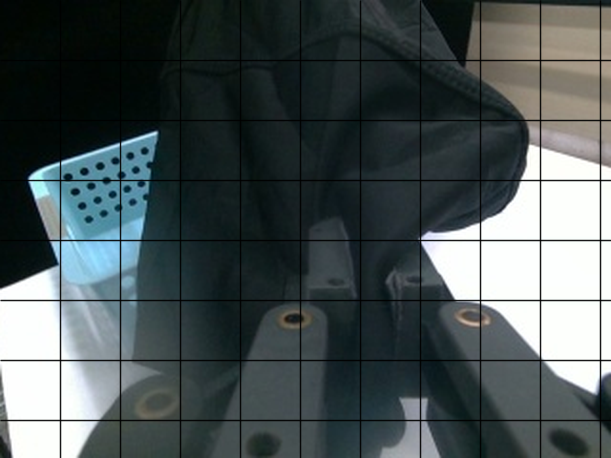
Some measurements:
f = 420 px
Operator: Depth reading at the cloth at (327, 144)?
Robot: 130 mm
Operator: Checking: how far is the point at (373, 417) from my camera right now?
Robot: 87 mm
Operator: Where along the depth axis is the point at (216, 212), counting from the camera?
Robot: 163 mm
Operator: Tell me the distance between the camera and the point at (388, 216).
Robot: 97 mm
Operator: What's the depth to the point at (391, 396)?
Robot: 85 mm
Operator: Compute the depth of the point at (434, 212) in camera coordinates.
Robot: 96 mm
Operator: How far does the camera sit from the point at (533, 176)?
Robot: 434 mm
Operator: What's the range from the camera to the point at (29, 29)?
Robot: 843 mm
